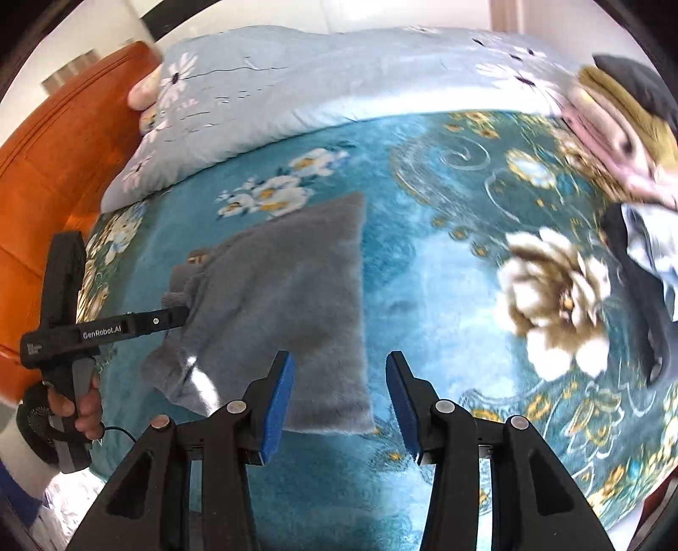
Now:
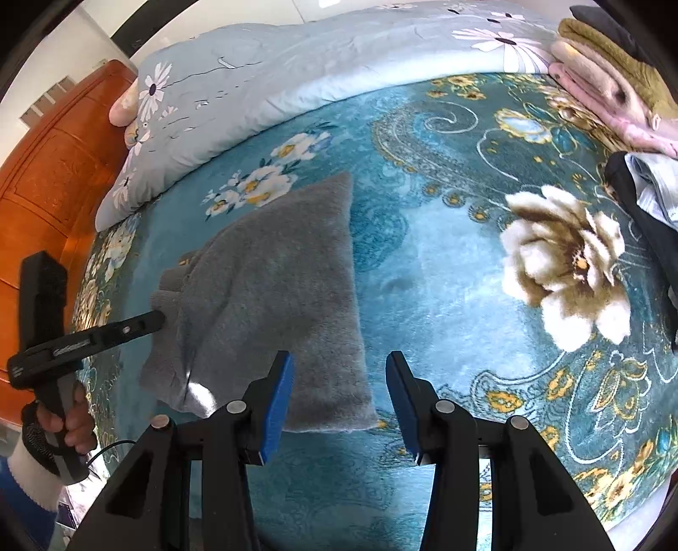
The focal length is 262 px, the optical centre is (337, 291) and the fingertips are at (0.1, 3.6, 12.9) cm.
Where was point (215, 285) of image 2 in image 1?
[229, 290]
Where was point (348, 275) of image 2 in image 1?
[357, 293]
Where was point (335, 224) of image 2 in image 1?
[348, 244]
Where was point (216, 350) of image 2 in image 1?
[224, 352]
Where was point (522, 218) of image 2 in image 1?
[519, 257]
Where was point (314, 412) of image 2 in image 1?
[318, 416]
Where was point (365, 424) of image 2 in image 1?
[363, 429]
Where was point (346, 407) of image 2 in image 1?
[348, 413]
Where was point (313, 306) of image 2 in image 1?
[323, 319]
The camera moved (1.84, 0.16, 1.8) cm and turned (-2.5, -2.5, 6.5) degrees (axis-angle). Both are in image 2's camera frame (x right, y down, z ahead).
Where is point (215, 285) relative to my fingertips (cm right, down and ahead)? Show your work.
In image 1: (229, 290)
Lens distortion: too large to triangulate
Depth by eye ≈ 17.4 cm
Right of the camera ≈ -8.8 cm
Down from the camera ≈ -0.5 cm
Offset = (right, down, depth) − fingertips = (-8.8, -0.5, 17.4) − (0.1, 3.6, 12.9) = (-8.9, -4.1, 4.5) cm
If I closed now, would that point be between the fingertips? no
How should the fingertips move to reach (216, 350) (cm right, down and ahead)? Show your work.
In image 1: (224, 352)
Lens distortion: too large to triangulate
Depth by eye ≈ 16.1 cm
Right of the camera ≈ -8.2 cm
Down from the camera ≈ 4.0 cm
Offset = (right, down, depth) − fingertips = (-8.2, 4.0, 16.1) − (0.1, 3.6, 12.9) = (-8.3, 0.4, 3.2) cm
If I closed now, would that point be between the fingertips? no
